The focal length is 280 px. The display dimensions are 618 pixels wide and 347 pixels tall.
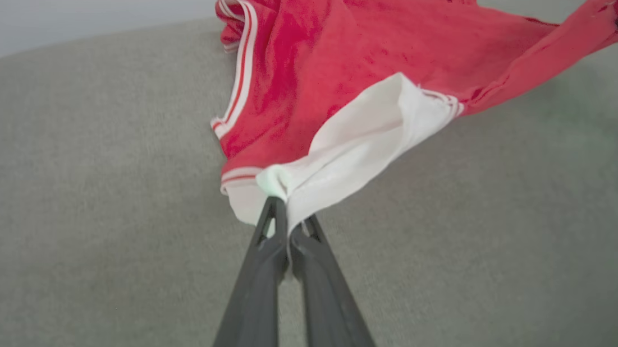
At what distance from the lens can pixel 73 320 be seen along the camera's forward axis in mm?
197

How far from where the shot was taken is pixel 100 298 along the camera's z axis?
0.206 m

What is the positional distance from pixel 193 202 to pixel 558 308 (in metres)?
0.325

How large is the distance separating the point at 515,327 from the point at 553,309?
0.133ft

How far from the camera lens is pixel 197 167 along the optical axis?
0.255 m

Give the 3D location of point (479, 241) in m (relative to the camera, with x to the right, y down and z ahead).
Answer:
(0.148, 0.060, 0.251)

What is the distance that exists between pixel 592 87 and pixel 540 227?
0.253 metres

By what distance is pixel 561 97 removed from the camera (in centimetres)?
34.5

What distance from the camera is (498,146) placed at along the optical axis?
29.7cm

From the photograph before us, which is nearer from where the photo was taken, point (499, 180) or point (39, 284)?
point (39, 284)

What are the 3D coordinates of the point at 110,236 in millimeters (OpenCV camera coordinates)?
(-169, 54, 224)

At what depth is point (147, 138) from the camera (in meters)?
0.261

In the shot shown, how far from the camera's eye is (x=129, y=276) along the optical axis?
0.214 m

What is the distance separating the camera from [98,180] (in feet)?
0.774

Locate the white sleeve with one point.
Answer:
(358, 138)

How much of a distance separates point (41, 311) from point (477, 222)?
36.5 centimetres

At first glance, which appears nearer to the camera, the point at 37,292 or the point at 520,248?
the point at 37,292
